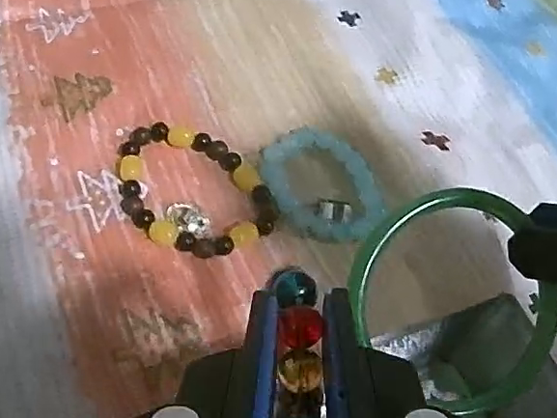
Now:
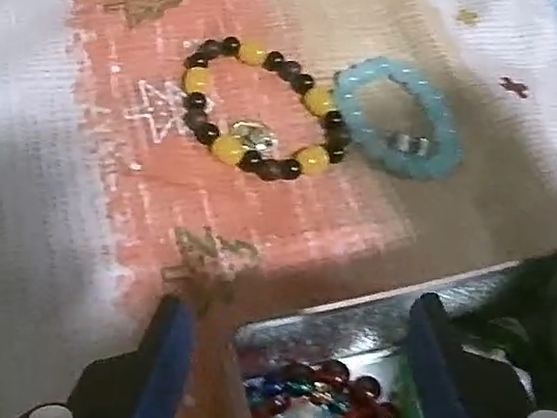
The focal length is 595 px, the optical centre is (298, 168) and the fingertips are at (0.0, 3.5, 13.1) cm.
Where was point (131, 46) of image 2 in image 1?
[68, 139]
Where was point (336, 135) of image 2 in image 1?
[265, 209]
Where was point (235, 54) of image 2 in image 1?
[164, 139]
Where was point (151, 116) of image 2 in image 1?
[90, 206]
